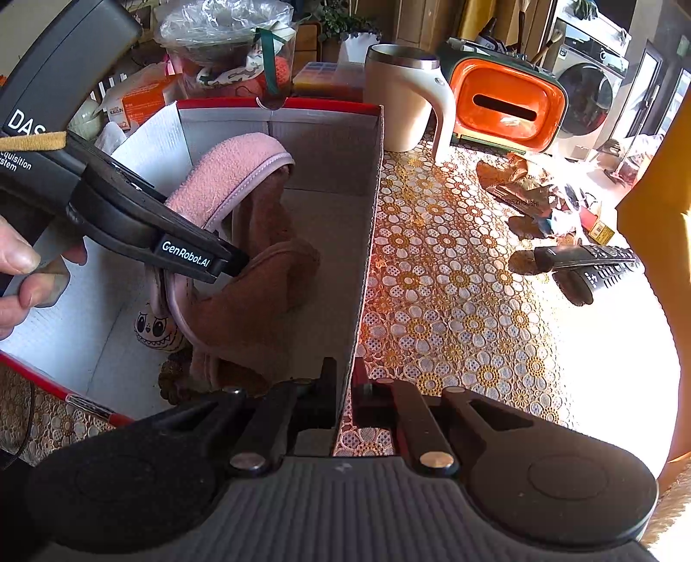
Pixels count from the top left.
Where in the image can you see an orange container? <506, 103>
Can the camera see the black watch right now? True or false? False
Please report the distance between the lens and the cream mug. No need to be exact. 327mm
